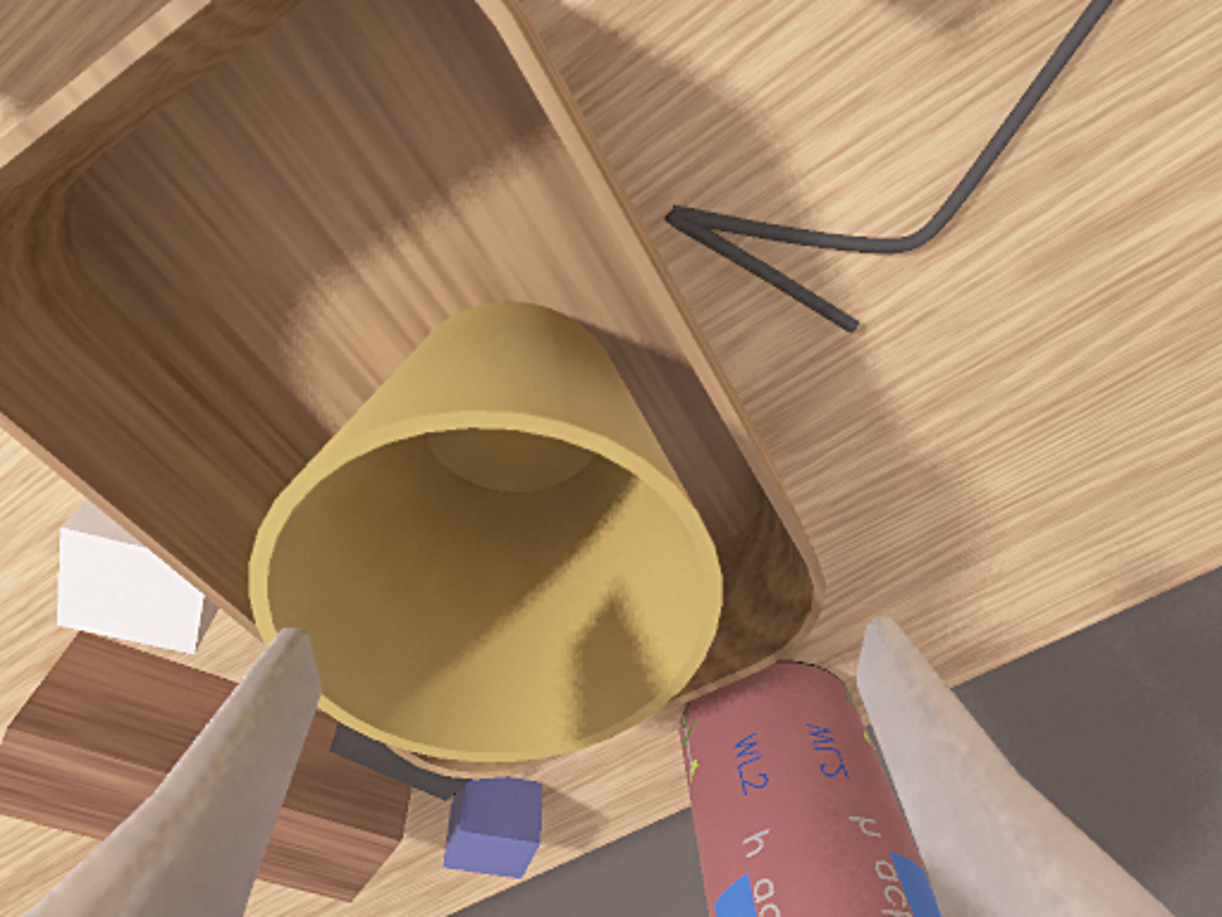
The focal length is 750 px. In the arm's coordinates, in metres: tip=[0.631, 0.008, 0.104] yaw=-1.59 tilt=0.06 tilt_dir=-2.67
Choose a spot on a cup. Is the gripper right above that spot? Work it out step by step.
Cup: at (492, 550)
Where the gripper would land: (578, 393)
Gap right in the image ≈ -0.023 m
Gap up in the image ≈ -0.034 m
Image right, in the arm's axes = (cos(yaw), sin(yaw)) = (cos(-1.59), sin(-1.59)) = (-0.019, -1.000)
Image up, in the arm's axes = (-sin(yaw), cos(yaw)) = (1.000, -0.019)
Move = gap right · image right + gap up · image up = -0.023 · (-0.019, -1.000) + (-0.034) · (1.000, -0.019) = (-0.034, 0.024) m
New position = tip + move = (0.631, 0.008) + (-0.034, 0.024) = (0.597, 0.032) m
Length of the move = √((-0.034)² + 0.024²) = 0.042 m
Lined up (within 0.02 m)? 0.042 ≥ 0.02, so no
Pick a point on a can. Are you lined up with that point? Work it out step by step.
Can: at (795, 803)
Where the gripper would land: (578, 393)
Gap right in the image ≈ 0.060 m
Gap up in the image ≈ -0.110 m
Image right, in the arm's axes = (cos(yaw), sin(yaw)) = (cos(-1.59), sin(-1.59)) = (-0.019, -1.000)
Image up, in the arm's axes = (-sin(yaw), cos(yaw)) = (1.000, -0.019)
Move = gap right · image right + gap up · image up = 0.060 · (-0.019, -1.000) + (-0.110) · (1.000, -0.019) = (-0.111, -0.058) m
New position = tip + move = (0.631, 0.008) + (-0.111, -0.058) = (0.520, -0.050) m
Length of the move = √((-0.111)² + (-0.058)²) = 0.125 m
Lined up (within 0.02 m)? 0.125 ≥ 0.02, so no
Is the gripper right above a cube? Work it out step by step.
Cube: at (125, 588)
Where the gripper would land: (578, 393)
Gap right in the image ≈ -0.117 m
Gap up in the image ≈ -0.039 m
Image right, in the arm's axes = (cos(yaw), sin(yaw)) = (cos(-1.59), sin(-1.59)) = (-0.019, -1.000)
Image up, in the arm's axes = (-sin(yaw), cos(yaw)) = (1.000, -0.019)
Move = gap right · image right + gap up · image up = -0.117 · (-0.019, -1.000) + (-0.039) · (1.000, -0.019) = (-0.037, 0.118) m
New position = tip + move = (0.631, 0.008) + (-0.037, 0.118) = (0.594, 0.126) m
Length of the move = √((-0.037)² + 0.118²) = 0.124 m
Lined up (within 0.02 m)? 0.124 ≥ 0.02, so no
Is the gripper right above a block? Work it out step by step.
Block: at (139, 734)
Where the gripper would land: (578, 393)
Gap right in the image ≈ -0.136 m
Gap up in the image ≈ -0.102 m
Image right, in the arm's axes = (cos(yaw), sin(yaw)) = (cos(-1.59), sin(-1.59)) = (-0.019, -1.000)
Image up, in the arm's axes = (-sin(yaw), cos(yaw)) = (1.000, -0.019)
Move = gap right · image right + gap up · image up = -0.136 · (-0.019, -1.000) + (-0.102) · (1.000, -0.019) = (-0.099, 0.138) m
New position = tip + move = (0.631, 0.008) + (-0.099, 0.138) = (0.532, 0.146) m
Length of the move = √((-0.099)² + 0.138²) = 0.170 m
Lined up (within 0.02 m)? 0.170 ≥ 0.02, so no
